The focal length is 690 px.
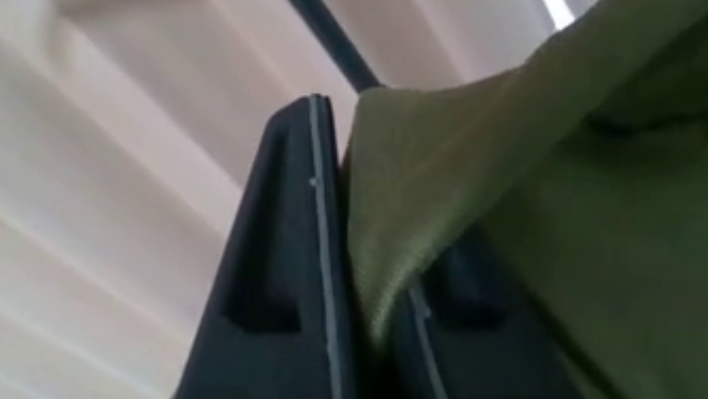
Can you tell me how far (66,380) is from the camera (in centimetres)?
112.4

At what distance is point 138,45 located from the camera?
2.214 ft

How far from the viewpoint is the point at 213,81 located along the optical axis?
0.731 meters

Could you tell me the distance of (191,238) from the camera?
3.024 feet

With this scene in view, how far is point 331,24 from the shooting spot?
49.8cm

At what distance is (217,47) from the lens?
2.316ft

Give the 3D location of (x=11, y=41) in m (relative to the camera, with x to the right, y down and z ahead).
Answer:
(-0.354, -0.163, 0.676)

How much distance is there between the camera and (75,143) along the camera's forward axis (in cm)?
78.2

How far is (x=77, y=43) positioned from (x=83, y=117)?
125 mm

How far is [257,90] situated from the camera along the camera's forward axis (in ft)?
2.468

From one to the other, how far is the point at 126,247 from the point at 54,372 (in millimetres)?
343

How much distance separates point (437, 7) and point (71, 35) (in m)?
0.373

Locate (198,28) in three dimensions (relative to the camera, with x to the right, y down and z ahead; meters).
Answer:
(-0.160, -0.175, 0.686)

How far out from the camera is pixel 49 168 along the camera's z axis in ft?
2.620

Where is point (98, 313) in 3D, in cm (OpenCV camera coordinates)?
(-38.0, 16.8, 101.0)
